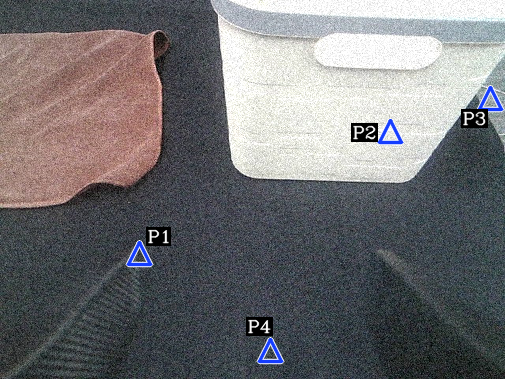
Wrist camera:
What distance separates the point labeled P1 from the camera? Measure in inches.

15.0 inches.

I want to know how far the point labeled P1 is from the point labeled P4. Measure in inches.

5.9 inches.

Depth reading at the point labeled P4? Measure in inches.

13.1 inches.

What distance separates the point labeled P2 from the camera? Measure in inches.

14.6 inches.

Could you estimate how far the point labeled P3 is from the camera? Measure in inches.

21.9 inches.

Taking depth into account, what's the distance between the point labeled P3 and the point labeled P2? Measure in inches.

11.2 inches.

